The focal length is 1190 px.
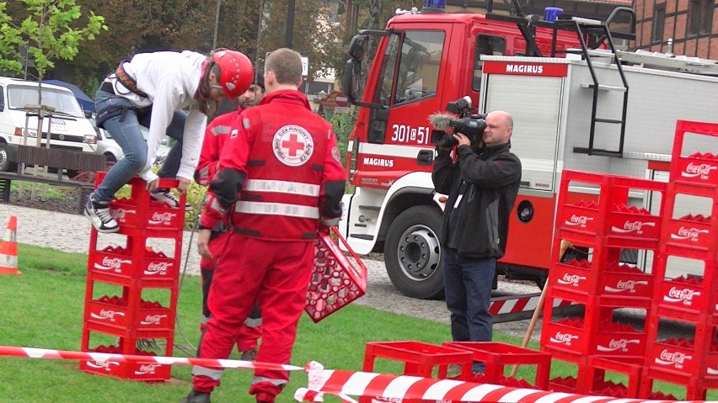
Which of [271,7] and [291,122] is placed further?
[271,7]

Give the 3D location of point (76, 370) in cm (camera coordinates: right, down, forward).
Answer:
(-175, 105, 738)

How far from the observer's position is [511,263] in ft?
39.1

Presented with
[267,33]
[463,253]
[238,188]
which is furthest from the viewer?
[267,33]

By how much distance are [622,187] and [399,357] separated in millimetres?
1837

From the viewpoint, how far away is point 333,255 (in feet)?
24.3

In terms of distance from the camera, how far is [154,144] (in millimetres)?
7156

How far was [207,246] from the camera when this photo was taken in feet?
21.8

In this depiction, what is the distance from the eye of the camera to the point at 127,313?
7320 mm

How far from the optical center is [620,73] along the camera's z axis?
452 inches

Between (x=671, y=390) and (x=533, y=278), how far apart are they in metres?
3.85

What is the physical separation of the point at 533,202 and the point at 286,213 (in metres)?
5.68

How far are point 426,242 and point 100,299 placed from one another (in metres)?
5.85

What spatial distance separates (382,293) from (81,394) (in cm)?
711

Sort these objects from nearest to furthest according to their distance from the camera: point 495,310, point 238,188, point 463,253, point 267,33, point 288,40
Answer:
point 238,188
point 463,253
point 495,310
point 288,40
point 267,33

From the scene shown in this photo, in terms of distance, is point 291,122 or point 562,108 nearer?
point 291,122

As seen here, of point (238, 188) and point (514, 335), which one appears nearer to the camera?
point (238, 188)

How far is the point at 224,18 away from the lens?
144 feet

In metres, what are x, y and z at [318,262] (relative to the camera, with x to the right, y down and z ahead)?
(-0.25, 0.39, 7.46)

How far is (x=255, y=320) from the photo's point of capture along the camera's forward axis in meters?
8.01

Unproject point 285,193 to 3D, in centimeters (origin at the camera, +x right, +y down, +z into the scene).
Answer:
(-40, -4, 639)

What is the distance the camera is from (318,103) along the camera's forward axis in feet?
151

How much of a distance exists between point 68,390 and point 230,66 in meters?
2.09
